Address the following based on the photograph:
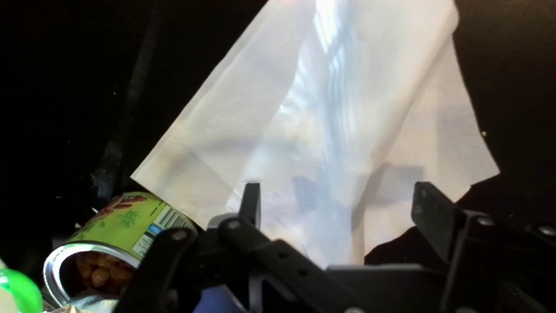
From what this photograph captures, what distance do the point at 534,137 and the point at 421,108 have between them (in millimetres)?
69

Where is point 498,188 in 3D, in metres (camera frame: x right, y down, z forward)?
(0.140, 0.019, 0.205)

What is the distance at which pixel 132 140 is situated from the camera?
0.235 m

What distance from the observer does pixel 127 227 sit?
0.701 feet

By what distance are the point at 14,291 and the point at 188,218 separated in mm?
110

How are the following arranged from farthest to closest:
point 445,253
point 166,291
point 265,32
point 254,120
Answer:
point 254,120, point 265,32, point 445,253, point 166,291

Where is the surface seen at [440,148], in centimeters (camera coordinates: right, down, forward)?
(10.0, -0.6, 19.9)

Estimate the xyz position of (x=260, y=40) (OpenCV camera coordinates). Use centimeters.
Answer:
(-1.2, -7.1, 19.0)

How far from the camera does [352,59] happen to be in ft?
0.606

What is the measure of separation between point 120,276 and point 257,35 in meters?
0.203

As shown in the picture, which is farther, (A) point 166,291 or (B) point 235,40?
(B) point 235,40

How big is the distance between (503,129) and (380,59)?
85mm

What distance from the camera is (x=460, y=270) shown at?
0.086 meters

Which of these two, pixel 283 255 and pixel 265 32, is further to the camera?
pixel 265 32

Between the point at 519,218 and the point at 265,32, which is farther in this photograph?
the point at 519,218

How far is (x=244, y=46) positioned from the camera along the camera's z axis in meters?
0.193

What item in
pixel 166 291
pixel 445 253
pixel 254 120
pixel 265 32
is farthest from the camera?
pixel 254 120

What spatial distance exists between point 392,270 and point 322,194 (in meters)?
0.127

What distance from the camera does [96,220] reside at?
220 mm

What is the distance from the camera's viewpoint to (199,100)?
8.36 inches

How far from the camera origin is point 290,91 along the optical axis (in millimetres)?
199

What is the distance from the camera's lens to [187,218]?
0.823 ft
